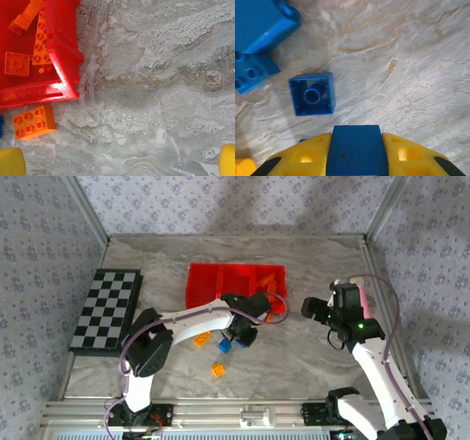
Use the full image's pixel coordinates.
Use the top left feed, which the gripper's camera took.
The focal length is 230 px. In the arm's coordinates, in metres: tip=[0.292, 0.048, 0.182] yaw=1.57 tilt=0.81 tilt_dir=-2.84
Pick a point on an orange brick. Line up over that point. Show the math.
Orange brick: pixel (35, 122)
Where the gripper would land: (167, 150)
Error right in the picture: about -0.156 m
Error up in the picture: about 0.036 m
Picture right, in the arm's axes = (cos(yaw), sin(yaw)) = (cos(1.57), sin(1.57)) = (0.001, 1.000)
Picture up, in the arm's axes = (-sin(yaw), cos(yaw)) = (-1.000, 0.001)
Move = error right * picture right + error up * picture up = -0.156 * (0.001, 1.000) + 0.036 * (-1.000, 0.001) = (-0.036, -0.156) m
Target = tip + move = (0.292, 0.048) + (-0.036, -0.156) = (0.256, -0.108) m
Distance to move = sqrt((-0.036)^2 + (-0.156)^2) = 0.160 m
Lined up already (within 0.02 m)? 0.160 >= 0.02, so no
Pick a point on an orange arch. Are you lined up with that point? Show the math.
Orange arch: pixel (29, 9)
Where the gripper would land: (167, 150)
Error right in the picture: about -0.170 m
Error up in the picture: about 0.191 m
Picture right, in the arm's axes = (cos(yaw), sin(yaw)) = (cos(1.57), sin(1.57)) = (0.001, 1.000)
Picture up, in the arm's axes = (-sin(yaw), cos(yaw)) = (-1.000, 0.001)
Move = error right * picture right + error up * picture up = -0.170 * (0.001, 1.000) + 0.191 * (-1.000, 0.001) = (-0.191, -0.170) m
Target = tip + move = (0.292, 0.048) + (-0.191, -0.170) = (0.101, -0.122) m
Distance to move = sqrt((-0.191)^2 + (-0.170)^2) = 0.256 m
Lined up (within 0.02 m)? 0.256 >= 0.02, so no
